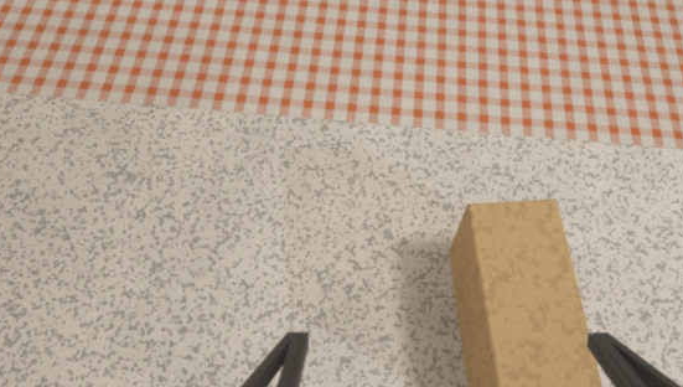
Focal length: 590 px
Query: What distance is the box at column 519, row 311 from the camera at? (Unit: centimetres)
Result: About 23 centimetres.
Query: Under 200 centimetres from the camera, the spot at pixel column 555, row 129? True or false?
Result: True.
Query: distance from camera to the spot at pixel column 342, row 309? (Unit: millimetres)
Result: About 295 millimetres.
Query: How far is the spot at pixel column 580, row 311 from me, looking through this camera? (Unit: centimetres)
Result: About 23 centimetres.
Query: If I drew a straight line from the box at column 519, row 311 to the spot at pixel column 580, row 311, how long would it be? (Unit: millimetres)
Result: About 25 millimetres.
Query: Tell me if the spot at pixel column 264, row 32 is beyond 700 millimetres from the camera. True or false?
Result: True.
